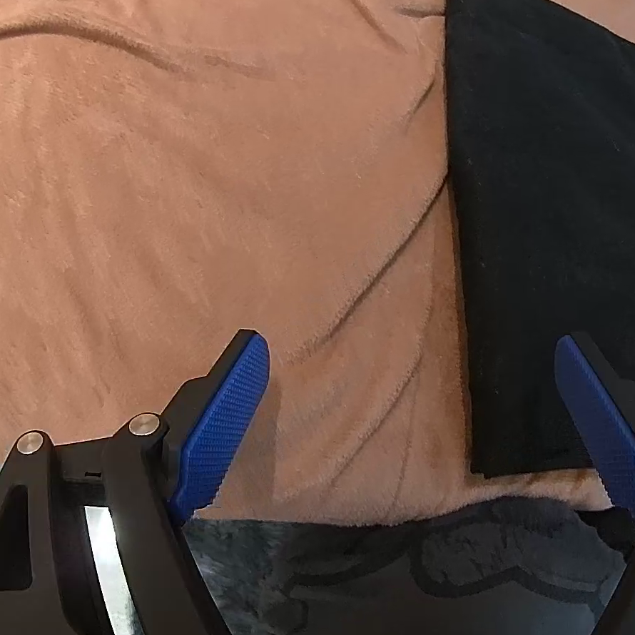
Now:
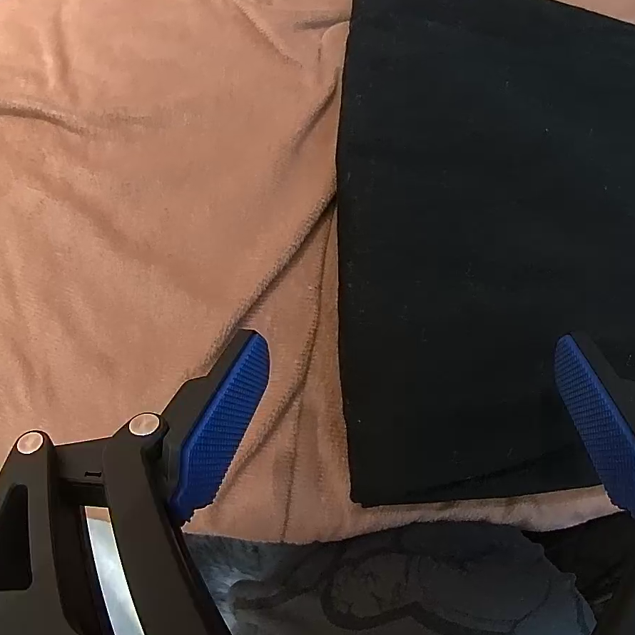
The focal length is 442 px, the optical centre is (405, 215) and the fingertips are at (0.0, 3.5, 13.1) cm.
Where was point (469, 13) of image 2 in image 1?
[548, 30]
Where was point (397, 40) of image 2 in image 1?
[493, 40]
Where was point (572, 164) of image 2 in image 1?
[632, 175]
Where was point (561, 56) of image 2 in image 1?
[618, 81]
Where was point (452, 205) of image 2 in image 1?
[550, 198]
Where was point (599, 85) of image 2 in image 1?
out of view
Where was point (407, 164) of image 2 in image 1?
[513, 156]
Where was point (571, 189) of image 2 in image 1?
[632, 196]
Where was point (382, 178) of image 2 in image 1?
[494, 162]
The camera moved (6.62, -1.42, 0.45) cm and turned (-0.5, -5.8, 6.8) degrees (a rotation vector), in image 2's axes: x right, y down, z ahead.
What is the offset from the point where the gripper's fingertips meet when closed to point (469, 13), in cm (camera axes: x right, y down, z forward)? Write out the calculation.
Match in image 1: (548, 30)
Lens distortion: too large to triangulate
Estimated depth ≈ 24.6 cm
Right of the camera ≈ 3.9 cm
Down from the camera ≈ -12.2 cm
Offset = (right, down, depth) - fingertips = (3.9, -12.2, 24.6) - (0.0, 3.5, 13.1) = (3.9, -15.7, 11.5) cm
Would closing now pinch that exact spot? no
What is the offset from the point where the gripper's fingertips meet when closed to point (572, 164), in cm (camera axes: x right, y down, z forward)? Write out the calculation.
Match in image 1: (632, 175)
Lens distortion: too large to triangulate
Estimated depth ≈ 21.0 cm
Right of the camera ≈ 8.4 cm
Down from the camera ≈ -2.6 cm
Offset = (right, down, depth) - fingertips = (8.4, -2.6, 21.0) - (0.0, 3.5, 13.1) = (8.4, -6.1, 7.9) cm
Would closing now pinch that exact spot? no
